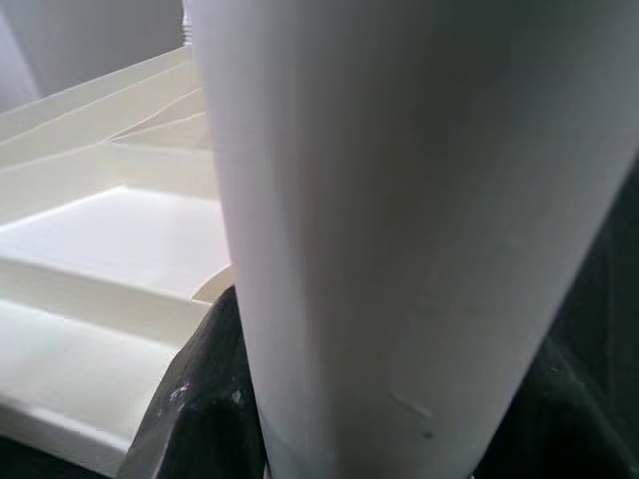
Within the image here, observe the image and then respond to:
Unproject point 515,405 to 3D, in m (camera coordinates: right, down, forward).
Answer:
(0.029, 0.025, 0.058)

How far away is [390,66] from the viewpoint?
38mm

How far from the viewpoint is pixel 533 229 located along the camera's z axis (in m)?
0.048

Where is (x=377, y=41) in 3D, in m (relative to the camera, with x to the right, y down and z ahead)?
(0.005, -0.018, 0.037)

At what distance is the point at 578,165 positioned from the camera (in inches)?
1.73

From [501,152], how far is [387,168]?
0.012 meters

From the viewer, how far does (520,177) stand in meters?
0.043

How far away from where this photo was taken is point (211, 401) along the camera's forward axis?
0.056 m

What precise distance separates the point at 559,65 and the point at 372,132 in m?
0.018

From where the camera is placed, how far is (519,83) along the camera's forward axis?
3.8cm

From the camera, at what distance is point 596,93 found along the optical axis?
0.040 meters

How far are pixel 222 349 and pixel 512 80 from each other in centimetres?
5.2

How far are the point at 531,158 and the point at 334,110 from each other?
0.021m

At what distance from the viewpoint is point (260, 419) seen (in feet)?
0.204

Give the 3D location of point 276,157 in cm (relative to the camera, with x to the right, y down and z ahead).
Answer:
(-0.5, -0.9, 4.6)

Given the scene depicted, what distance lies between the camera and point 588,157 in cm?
4.4

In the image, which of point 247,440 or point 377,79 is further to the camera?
point 247,440

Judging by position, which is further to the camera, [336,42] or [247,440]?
[247,440]

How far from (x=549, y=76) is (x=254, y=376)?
0.053 metres
